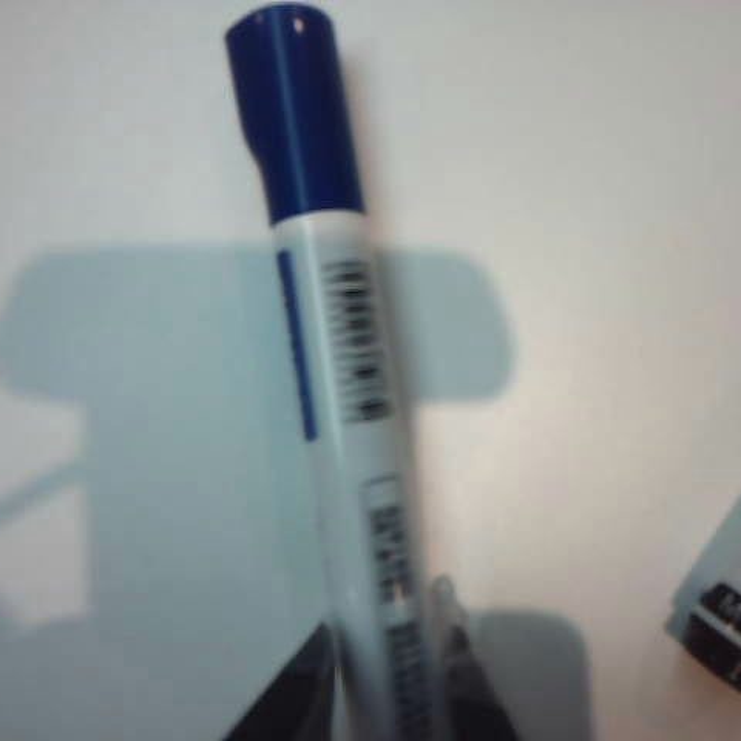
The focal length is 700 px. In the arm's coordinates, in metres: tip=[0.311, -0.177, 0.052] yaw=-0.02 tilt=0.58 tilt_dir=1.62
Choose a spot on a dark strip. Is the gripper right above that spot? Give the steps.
Dark strip: pixel (284, 261)
Going straight down, the gripper lands at: (395, 637)
Gap right in the image ≈ -0.019 m
Gap up in the image ≈ 0.055 m
Image right, in the arm's axes = (cos(yaw), sin(yaw)) = (cos(-0.02), sin(-0.02)) = (1.000, -0.020)
Image up, in the arm's axes = (-sin(yaw), cos(yaw)) = (0.020, 1.000)
Move = gap right * image right + gap up * image up = -0.019 * (1.000, -0.020) + 0.055 * (0.020, 1.000) = (-0.018, 0.055) m
Target = tip + move = (0.311, -0.177) + (-0.018, 0.055) = (0.293, -0.122) m
Length of the move = sqrt((-0.018)^2 + 0.055^2) = 0.058 m
Lined up (within 0.02 m)? 0.058 >= 0.02, so no
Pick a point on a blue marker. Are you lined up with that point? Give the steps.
Blue marker: pixel (281, 47)
Going straight down, the gripper lands at: (395, 637)
Gap right in the image ≈ -0.019 m
Gap up in the image ≈ 0.086 m
Image right, in the arm's axes = (cos(yaw), sin(yaw)) = (cos(-0.02), sin(-0.02)) = (1.000, -0.020)
Image up, in the arm's axes = (-sin(yaw), cos(yaw)) = (0.020, 1.000)
Move = gap right * image right + gap up * image up = -0.019 * (1.000, -0.020) + 0.086 * (0.020, 1.000) = (-0.017, 0.086) m
Target = tip + move = (0.311, -0.177) + (-0.017, 0.086) = (0.294, -0.091) m
Length of the move = sqrt((-0.017)^2 + 0.086^2) = 0.088 m
Lined up (within 0.02 m)? 0.088 >= 0.02, so no
